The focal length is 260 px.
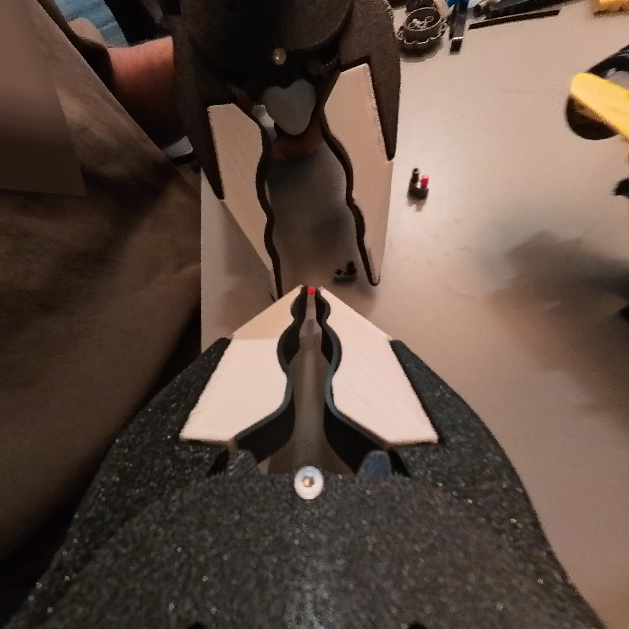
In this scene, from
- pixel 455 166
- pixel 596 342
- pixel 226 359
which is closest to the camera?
pixel 226 359

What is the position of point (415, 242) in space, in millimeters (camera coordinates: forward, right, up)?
(177, 68, 48)

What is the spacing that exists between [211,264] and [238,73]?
12.2 cm

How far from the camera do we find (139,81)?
0.26m

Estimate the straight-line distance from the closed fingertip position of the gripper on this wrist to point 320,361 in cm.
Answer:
4.6

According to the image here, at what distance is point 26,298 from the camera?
13.9 centimetres

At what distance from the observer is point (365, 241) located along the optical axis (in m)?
0.14

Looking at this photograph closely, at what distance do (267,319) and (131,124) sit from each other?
26.5cm

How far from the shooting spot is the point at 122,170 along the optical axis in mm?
215

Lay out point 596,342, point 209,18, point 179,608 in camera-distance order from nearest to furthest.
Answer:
1. point 179,608
2. point 209,18
3. point 596,342

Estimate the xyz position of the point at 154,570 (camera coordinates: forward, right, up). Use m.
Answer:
(0.041, -0.025, -0.040)

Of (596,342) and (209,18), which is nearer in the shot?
(209,18)

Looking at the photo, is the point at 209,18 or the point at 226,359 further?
the point at 209,18

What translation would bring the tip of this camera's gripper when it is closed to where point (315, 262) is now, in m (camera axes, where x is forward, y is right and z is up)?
(0.036, 0.001, 0.023)

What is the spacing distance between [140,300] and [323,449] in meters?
0.16

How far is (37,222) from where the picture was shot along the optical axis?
15.3 cm

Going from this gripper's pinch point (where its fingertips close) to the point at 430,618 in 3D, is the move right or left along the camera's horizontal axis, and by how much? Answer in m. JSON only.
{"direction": "right", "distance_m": 0.016}

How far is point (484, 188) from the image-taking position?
17.9 centimetres

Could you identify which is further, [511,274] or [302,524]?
[511,274]

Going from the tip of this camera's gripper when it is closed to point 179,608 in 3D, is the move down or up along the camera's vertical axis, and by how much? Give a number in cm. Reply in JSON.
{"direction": "down", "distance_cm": 5.7}

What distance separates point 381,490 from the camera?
5.1cm

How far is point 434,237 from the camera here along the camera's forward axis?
17.5cm

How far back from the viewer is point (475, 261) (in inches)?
6.47

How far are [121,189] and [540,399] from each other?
0.31 metres

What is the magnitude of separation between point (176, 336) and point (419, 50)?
0.32 metres

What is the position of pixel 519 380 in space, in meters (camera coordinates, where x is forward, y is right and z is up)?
(0.139, 0.108, -0.035)

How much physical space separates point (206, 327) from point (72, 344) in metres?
0.07
